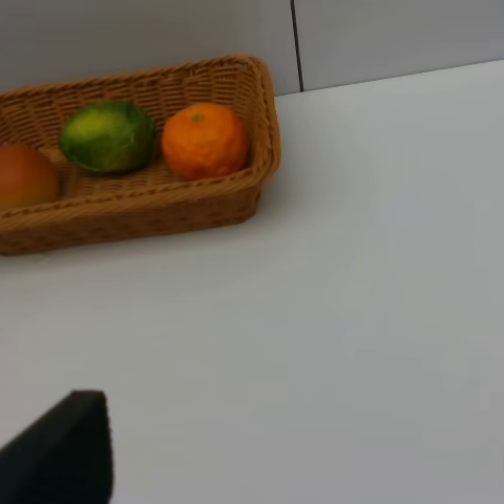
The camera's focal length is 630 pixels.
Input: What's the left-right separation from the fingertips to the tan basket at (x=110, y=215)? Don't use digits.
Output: Left by one hundred forty-five millimetres.
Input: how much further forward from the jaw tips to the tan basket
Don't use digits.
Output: Three hundred eighty-nine millimetres.
